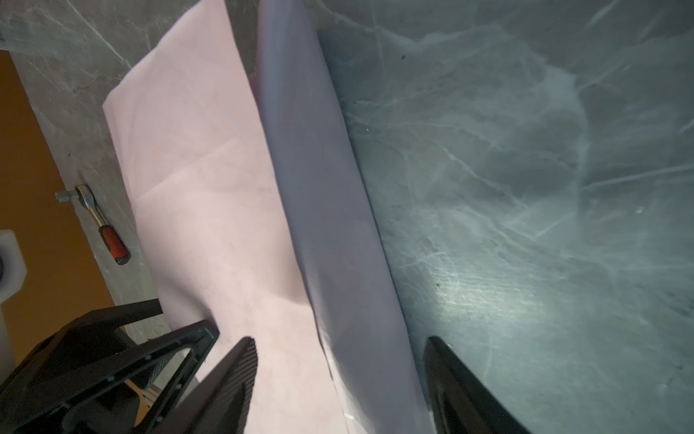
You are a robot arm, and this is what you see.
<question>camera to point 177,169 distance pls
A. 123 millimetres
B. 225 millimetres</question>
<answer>A</answer>
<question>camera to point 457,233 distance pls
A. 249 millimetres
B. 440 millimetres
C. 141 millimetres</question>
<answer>C</answer>
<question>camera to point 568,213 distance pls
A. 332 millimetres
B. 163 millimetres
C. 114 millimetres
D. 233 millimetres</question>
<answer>C</answer>
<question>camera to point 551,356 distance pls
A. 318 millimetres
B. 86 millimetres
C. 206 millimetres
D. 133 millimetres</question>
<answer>D</answer>
